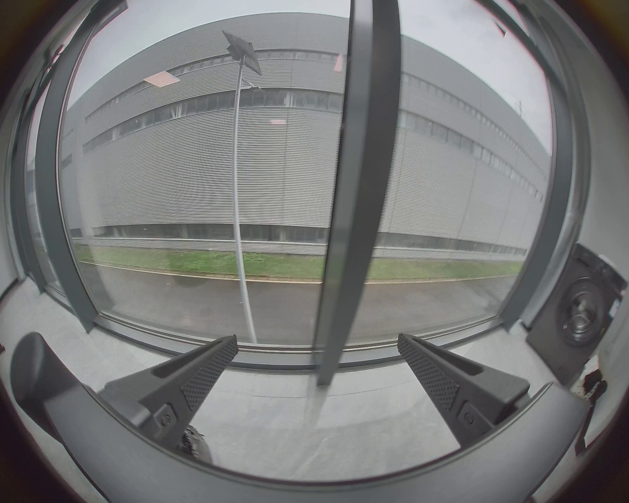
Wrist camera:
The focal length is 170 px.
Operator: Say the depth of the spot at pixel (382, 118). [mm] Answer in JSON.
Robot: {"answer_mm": 241}
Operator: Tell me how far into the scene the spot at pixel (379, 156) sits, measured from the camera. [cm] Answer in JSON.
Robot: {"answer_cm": 27.2}
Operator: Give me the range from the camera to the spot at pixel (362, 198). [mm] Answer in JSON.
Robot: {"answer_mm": 306}
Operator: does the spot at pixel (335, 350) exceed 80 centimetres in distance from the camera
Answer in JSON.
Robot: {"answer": false}
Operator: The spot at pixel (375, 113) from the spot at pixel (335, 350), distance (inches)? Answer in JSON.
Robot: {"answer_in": 24.5}
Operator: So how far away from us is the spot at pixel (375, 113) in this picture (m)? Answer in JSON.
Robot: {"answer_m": 0.237}
